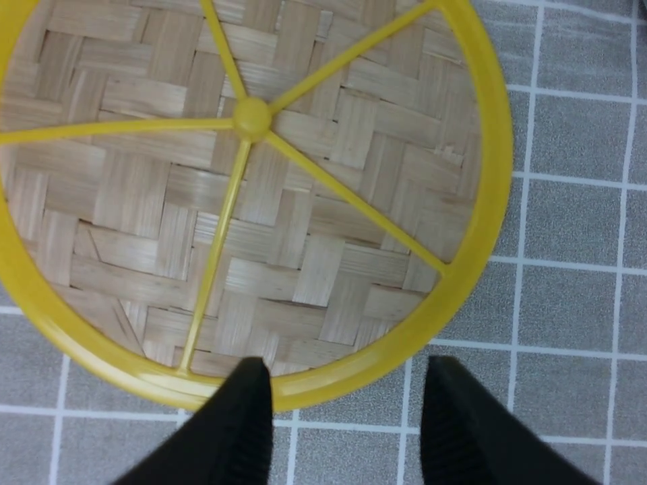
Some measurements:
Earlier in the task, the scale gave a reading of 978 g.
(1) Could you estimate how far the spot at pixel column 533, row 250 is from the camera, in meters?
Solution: roughly 0.271 m
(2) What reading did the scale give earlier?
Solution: 978 g
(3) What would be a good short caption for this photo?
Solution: Gripper over a yellow-rimmed woven disc
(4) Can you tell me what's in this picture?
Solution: A round woven object with a yellow rim and spokes lies on a grey cloth with a white grid, with two dark gripper fingers at the bottom edge.
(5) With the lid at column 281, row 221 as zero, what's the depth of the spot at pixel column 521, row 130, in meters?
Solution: roughly 0.045 m
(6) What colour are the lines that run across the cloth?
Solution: The lines on the cloth are white.
